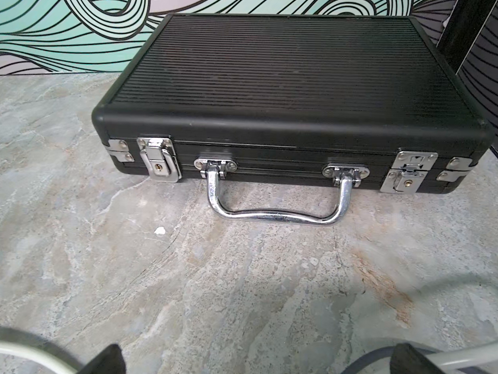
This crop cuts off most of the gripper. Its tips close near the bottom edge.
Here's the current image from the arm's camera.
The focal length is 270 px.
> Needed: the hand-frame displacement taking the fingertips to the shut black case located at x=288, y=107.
It's 27 mm to the right, 59 mm up and 159 mm forward.
